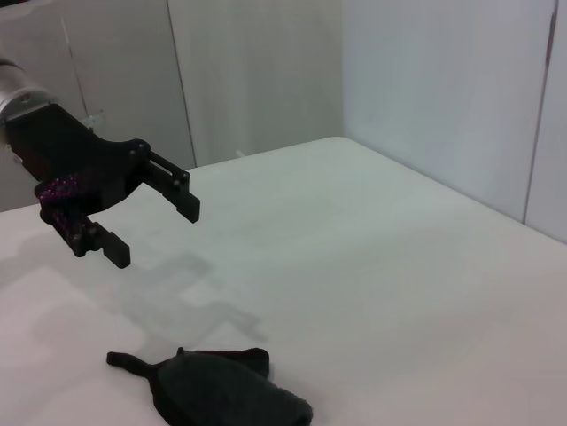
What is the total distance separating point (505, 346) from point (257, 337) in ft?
0.660

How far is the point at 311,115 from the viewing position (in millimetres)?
1250

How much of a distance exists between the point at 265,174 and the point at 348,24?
0.266m

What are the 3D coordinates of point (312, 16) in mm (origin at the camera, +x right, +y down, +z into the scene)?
(48, -417, 1138)

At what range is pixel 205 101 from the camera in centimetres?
191.1

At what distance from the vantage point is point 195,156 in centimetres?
221.2

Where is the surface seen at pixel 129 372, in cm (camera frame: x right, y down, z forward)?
(-12.6, 12.4, 42.7)

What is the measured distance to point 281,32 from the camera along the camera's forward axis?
1271 mm

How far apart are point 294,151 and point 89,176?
0.484m

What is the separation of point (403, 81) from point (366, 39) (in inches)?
4.02

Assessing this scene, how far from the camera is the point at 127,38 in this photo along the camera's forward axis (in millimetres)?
1903

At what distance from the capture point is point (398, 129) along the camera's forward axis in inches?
30.03

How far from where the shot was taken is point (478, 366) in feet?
1.357

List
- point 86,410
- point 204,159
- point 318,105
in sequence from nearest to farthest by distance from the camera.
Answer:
1. point 86,410
2. point 318,105
3. point 204,159

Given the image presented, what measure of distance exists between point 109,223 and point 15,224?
0.118 meters

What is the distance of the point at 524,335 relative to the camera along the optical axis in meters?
0.443

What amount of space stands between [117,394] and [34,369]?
0.271ft

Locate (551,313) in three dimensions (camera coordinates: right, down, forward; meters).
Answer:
(0.225, 0.085, 0.465)

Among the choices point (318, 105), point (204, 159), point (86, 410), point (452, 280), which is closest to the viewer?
point (86, 410)

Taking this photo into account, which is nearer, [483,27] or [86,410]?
[86,410]

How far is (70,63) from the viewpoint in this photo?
1859 millimetres

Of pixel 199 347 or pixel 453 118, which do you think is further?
pixel 453 118

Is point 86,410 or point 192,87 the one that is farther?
point 192,87
